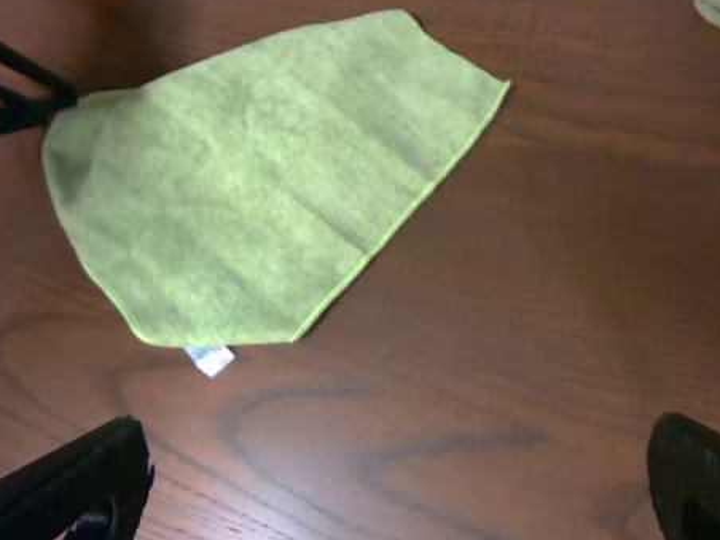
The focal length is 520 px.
How far back from the lens is point (x=591, y=394)? -> 11.4 inches.
What depth does the camera see point (x=461, y=155) at? -> I'd say 13.6 inches.
Depth of point (x=48, y=228) from the viewer? -> I'd estimate 16.6 inches.
Tell me the distance between point (x=112, y=203) and point (x=574, y=406). -> Estimated: 13.9 inches.
Work out how far point (x=201, y=311) is from the camera's viewpoint. -> I'd say 14.2 inches.
In this picture, how far from the camera is point (x=574, y=406)? -> I'd estimate 11.5 inches.
